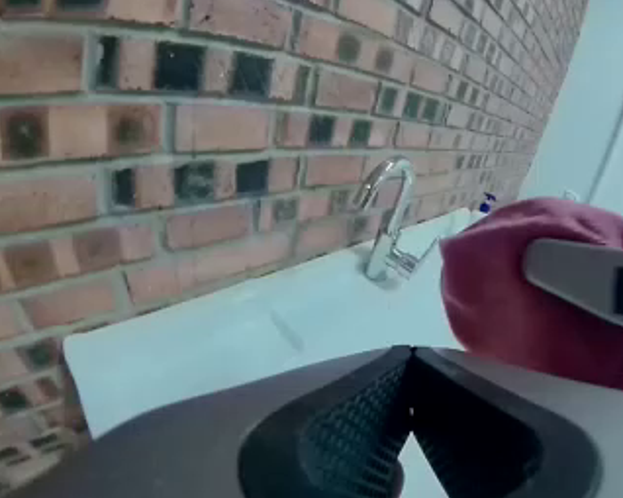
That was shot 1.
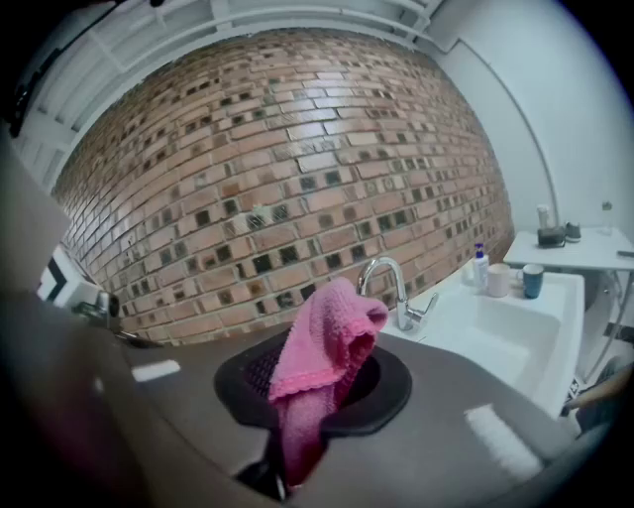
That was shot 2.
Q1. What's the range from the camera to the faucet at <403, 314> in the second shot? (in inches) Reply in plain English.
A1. The depth of the faucet at <403, 314> in the second shot is 15.2 in.

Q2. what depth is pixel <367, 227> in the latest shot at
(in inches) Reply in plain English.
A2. In camera coordinates, pixel <367, 227> in the latest shot has a depth of 17.0 in.

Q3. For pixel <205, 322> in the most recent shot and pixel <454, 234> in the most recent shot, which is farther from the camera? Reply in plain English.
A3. Of pixel <205, 322> in the most recent shot and pixel <454, 234> in the most recent shot, the one with the larger depth is pixel <454, 234> in the most recent shot.

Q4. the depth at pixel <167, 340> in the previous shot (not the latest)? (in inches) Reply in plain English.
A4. Pixel <167, 340> in the previous shot (not the latest) appears at a camera distance of 14.8 in.

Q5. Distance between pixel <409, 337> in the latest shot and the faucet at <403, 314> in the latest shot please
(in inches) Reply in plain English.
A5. A string stretched from pixel <409, 337> in the latest shot to the faucet at <403, 314> in the latest shot would measure 2.9 in.

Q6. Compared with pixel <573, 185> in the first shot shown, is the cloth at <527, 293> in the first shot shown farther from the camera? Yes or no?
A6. No.

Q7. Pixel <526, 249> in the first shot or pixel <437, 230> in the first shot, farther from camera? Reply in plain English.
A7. Of pixel <526, 249> in the first shot and pixel <437, 230> in the first shot, the more remote from the camera is pixel <437, 230> in the first shot.

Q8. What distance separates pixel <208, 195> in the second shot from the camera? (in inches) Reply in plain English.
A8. Seen from the camera, pixel <208, 195> in the second shot lies at a depth of 14.1 in.

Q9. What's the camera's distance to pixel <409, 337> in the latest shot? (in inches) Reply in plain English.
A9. The estimated depth of pixel <409, 337> in the latest shot from the camera is 14.1 in.

